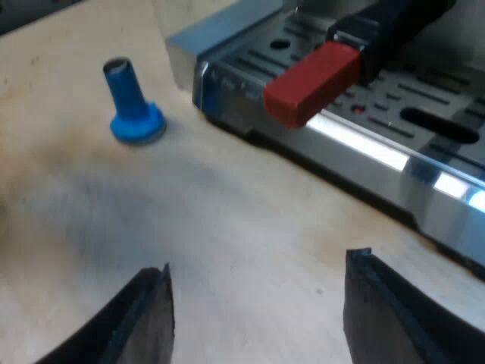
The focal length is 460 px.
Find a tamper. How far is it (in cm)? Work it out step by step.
Position in the image: (130, 102)
Edges: (103, 67), (148, 142)
Span in pixels = sqrt((148 - 103)^2 + (142 - 67)^2) = 87 px
True span ≈ 7.4 cm
Distance from the camera = focal length * true span / span in pixels = 460 * 7.4 / 87 = 39.1 cm
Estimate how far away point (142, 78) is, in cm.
51.3
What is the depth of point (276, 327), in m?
0.292
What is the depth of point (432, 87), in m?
0.352
